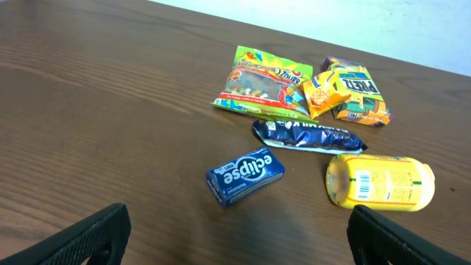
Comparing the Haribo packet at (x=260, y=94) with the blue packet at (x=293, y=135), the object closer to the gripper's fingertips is the blue packet.
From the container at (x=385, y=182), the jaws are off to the left as seen in the photo.
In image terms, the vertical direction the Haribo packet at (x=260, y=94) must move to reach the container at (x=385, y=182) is down.
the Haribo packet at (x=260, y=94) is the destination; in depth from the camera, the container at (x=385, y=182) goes farther
